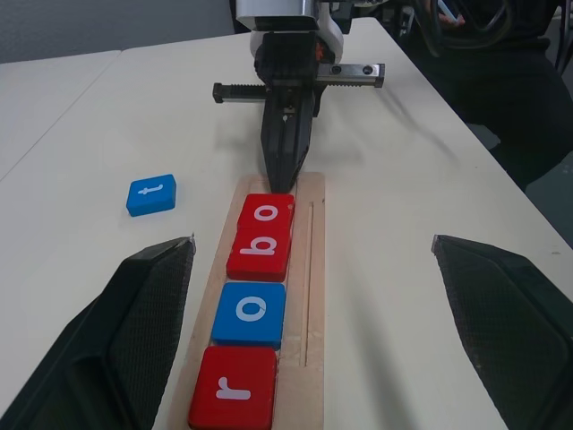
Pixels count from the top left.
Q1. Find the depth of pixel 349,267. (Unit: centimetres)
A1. 19.0 centimetres

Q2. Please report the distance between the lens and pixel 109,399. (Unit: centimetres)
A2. 6.1 centimetres

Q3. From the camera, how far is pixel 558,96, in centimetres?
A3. 86.7 centimetres

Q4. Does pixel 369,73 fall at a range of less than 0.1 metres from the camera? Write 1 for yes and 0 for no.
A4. 0

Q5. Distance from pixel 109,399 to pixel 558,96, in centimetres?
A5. 112.4 centimetres

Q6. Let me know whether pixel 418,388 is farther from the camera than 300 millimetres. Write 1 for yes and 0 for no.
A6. 0

